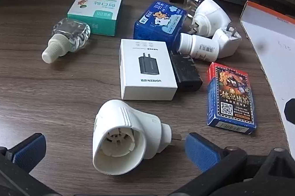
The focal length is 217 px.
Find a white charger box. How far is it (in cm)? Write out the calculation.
Location: (146, 69)
Endpoints: (119, 70), (172, 70)
Size in the image = 172 - 119 = 53 px
Actual size ≈ 6.0 cm
Depth = focal length × actual size / size in the image = 217 × 6.0 / 53 = 24.6 cm
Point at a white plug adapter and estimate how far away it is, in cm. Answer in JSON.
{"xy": [228, 38], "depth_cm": 27.2}
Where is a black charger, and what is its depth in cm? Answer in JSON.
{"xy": [185, 73], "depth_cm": 24.7}
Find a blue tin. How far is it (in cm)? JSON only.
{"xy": [160, 21], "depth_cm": 29.0}
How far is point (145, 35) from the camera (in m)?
0.286
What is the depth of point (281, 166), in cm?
7.3
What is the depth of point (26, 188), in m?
0.064
